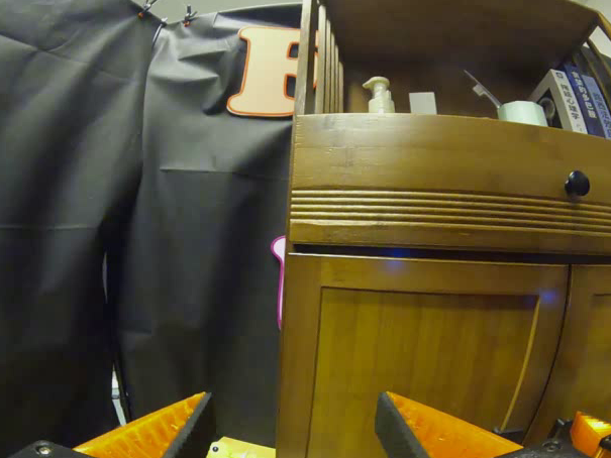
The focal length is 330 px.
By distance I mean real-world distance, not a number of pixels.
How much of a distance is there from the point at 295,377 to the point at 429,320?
5.38 inches

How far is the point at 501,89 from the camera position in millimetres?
589

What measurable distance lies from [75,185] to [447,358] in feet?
1.889

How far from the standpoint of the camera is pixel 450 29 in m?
0.509

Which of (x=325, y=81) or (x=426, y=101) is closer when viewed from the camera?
(x=325, y=81)

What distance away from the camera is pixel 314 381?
0.267 m

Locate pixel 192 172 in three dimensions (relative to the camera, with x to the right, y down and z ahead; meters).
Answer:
(-0.225, -0.133, 0.612)

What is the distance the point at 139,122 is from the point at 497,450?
0.746 meters

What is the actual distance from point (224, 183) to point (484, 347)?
54.9 centimetres

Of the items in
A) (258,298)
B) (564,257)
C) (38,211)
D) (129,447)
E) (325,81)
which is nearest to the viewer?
(129,447)

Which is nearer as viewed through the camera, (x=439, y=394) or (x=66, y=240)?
(x=439, y=394)

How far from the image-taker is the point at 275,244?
64.0cm

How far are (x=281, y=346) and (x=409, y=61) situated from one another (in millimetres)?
747

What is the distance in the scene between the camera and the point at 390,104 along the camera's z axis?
50.3 cm

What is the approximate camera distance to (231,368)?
609 mm

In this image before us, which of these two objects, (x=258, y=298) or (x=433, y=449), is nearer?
(x=433, y=449)

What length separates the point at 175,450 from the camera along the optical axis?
0.261 feet

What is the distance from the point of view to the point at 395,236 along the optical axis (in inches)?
10.38

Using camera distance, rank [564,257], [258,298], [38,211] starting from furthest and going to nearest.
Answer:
[258,298] → [38,211] → [564,257]

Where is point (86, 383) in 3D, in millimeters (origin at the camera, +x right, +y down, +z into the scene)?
(-400, 312, 423)

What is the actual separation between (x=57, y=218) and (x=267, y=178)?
0.413 m

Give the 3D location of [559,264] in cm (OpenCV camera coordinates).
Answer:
(23.6, 3.2, 22.9)

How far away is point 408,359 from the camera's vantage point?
9.98 inches
